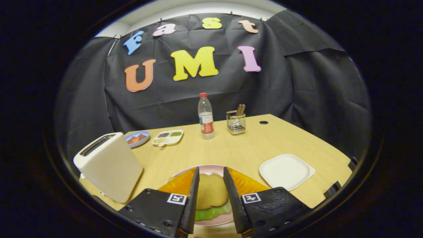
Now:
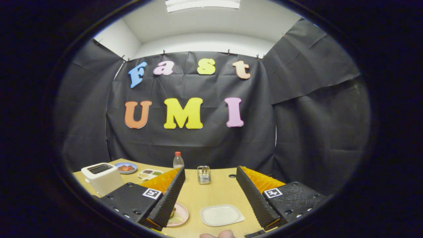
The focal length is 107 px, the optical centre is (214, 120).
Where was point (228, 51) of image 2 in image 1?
[231, 12]
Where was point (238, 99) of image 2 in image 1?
[252, 48]
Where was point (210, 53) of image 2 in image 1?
[212, 14]
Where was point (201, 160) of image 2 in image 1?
[222, 109]
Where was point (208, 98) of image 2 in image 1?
[219, 47]
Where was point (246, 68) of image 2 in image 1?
[252, 26]
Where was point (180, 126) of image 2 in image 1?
[193, 75]
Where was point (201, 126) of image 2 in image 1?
[216, 72]
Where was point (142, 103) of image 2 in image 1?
[144, 63]
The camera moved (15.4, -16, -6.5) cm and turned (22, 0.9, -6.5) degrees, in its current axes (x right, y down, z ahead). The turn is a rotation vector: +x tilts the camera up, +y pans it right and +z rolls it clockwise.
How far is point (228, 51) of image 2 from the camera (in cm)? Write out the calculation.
Same point in image 1: (231, 12)
Lens distortion: too large to triangulate
Depth by eye ≈ 105.6 cm
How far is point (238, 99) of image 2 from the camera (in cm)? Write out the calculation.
Same point in image 1: (252, 48)
Lens distortion: too large to triangulate
Depth by eye ≈ 99.3 cm
